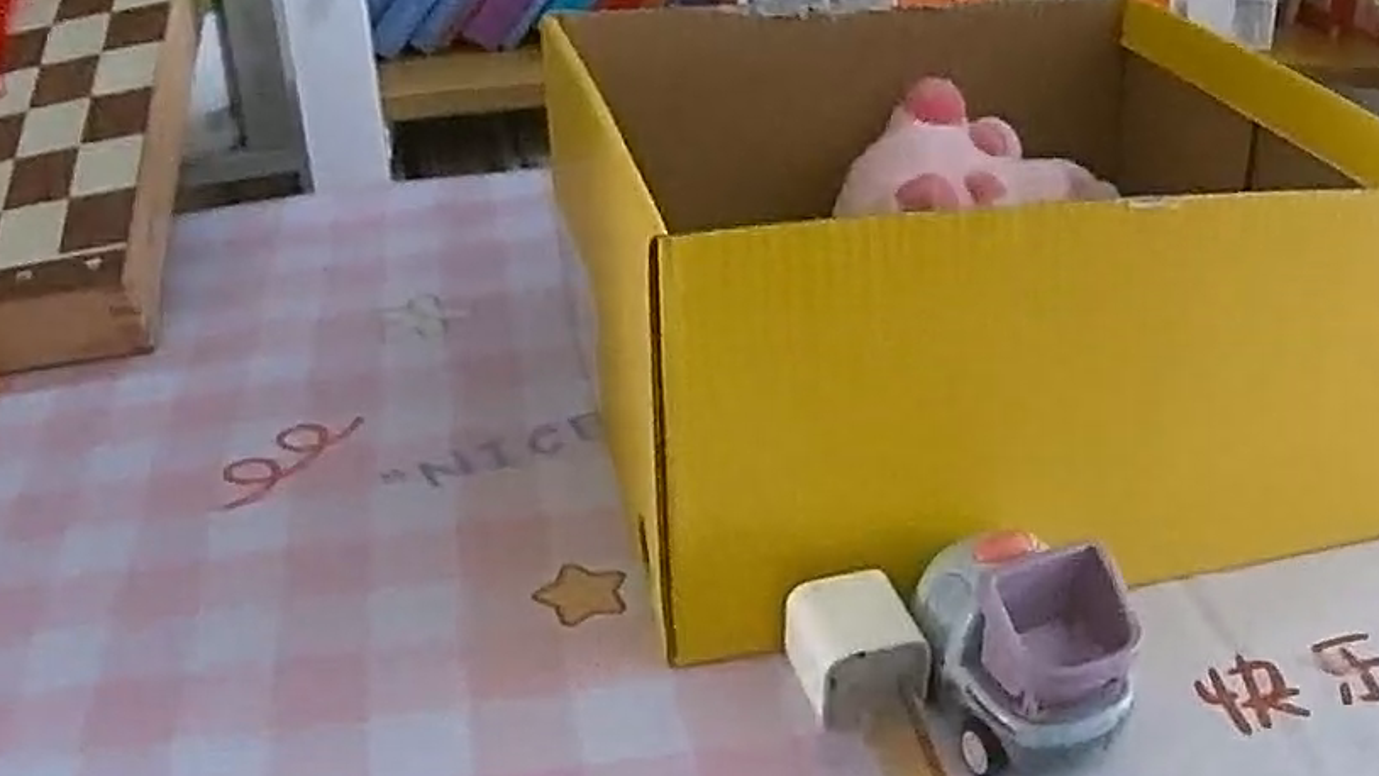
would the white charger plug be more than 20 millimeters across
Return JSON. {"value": true}
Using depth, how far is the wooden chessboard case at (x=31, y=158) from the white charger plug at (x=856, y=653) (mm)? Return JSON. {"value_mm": 405}
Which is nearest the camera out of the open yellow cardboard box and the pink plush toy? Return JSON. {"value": "open yellow cardboard box"}
